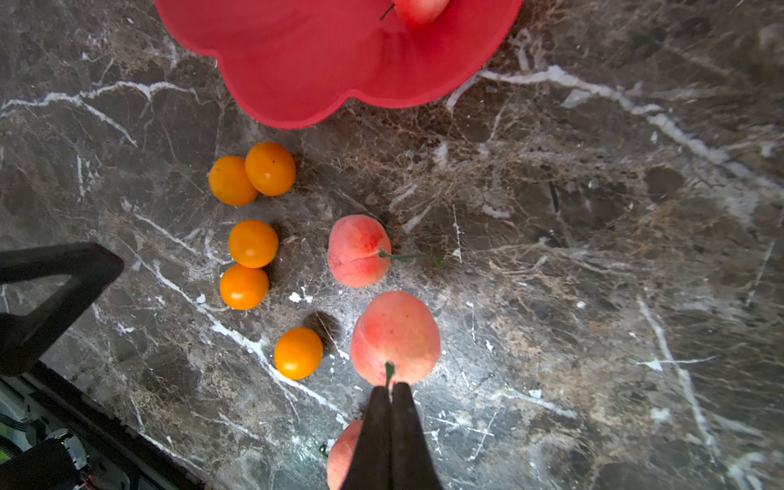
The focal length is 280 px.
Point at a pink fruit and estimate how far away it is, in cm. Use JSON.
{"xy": [396, 330], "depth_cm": 11.5}
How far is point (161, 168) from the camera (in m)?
0.247
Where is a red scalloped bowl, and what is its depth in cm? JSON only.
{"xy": [303, 55], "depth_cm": 17.4}
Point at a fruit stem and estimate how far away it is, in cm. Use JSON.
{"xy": [382, 252], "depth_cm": 16.2}
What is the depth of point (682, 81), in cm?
13.4
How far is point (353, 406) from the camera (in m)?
0.213
